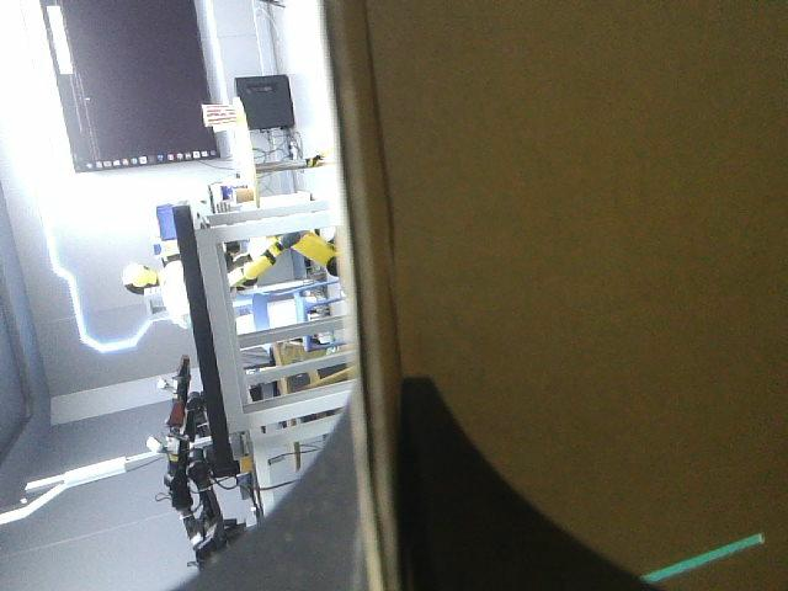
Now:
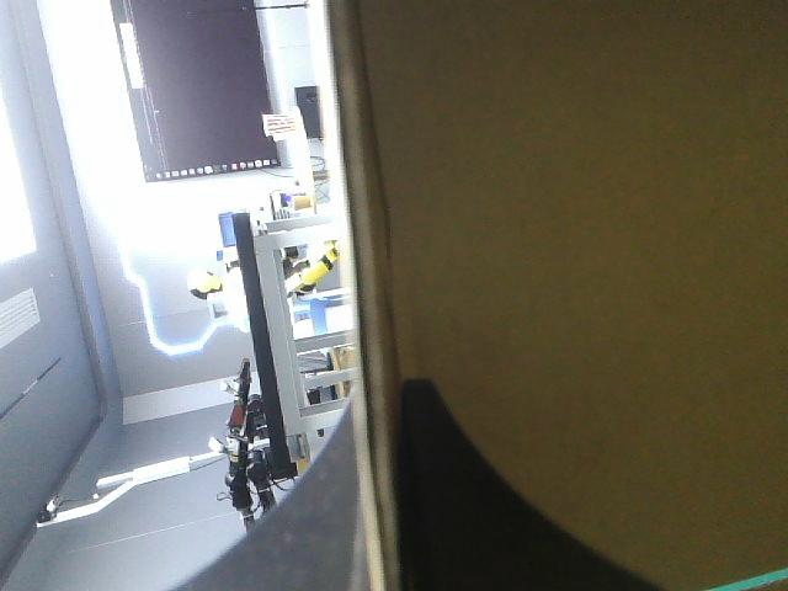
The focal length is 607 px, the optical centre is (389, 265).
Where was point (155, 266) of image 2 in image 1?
[86, 260]
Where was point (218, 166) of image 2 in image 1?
[153, 157]
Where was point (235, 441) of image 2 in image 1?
[175, 440]
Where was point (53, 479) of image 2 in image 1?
out of view
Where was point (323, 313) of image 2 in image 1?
[265, 308]
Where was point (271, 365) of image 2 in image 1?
[213, 361]
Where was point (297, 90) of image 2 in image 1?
[237, 80]
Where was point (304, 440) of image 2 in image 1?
[248, 437]
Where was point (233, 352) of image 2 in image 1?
[170, 349]
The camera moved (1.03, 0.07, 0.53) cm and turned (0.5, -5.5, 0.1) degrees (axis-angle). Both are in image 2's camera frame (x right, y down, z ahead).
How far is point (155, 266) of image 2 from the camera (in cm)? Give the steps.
In image 1: (86, 260)
Lens distortion: small
Without the rotation = (86, 260) rotated by (-0.5, 5.5, -0.1) degrees = (156, 266)
Disparity in x = 156 − 155 = 1 px, too small to triangulate
Estimated depth ≈ 483.3 cm
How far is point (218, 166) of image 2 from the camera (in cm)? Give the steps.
In image 1: (153, 157)
Lens distortion: small
Without the rotation = (153, 157) rotated by (-0.5, 5.5, -0.1) degrees = (218, 166)
Disparity in x = 218 − 218 = 0 px, too small to triangulate
Estimated depth ≈ 484.5 cm
